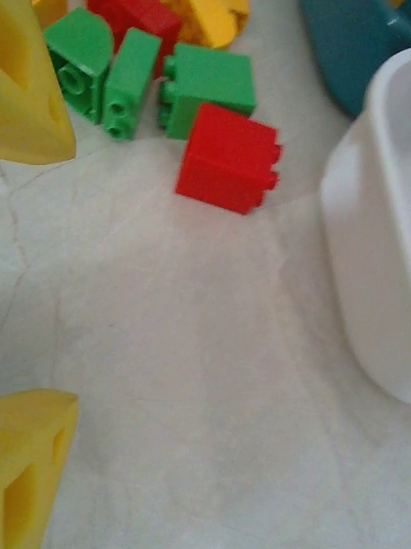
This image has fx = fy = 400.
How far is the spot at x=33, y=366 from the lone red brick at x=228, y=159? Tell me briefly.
About 11.5 cm.

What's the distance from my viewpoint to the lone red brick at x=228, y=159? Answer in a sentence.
I'd estimate 17.2 cm.

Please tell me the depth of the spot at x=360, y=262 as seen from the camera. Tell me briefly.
Somewhere near 16.9 cm.

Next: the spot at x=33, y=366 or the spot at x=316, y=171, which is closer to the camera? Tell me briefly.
Looks like the spot at x=33, y=366.

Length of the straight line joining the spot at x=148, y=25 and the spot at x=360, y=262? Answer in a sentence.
They're about 14.7 cm apart.

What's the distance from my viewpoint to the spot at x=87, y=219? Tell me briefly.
Looks like 18.0 cm.

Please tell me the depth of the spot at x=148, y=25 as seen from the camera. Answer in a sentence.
The spot at x=148, y=25 sits about 18.7 cm away.

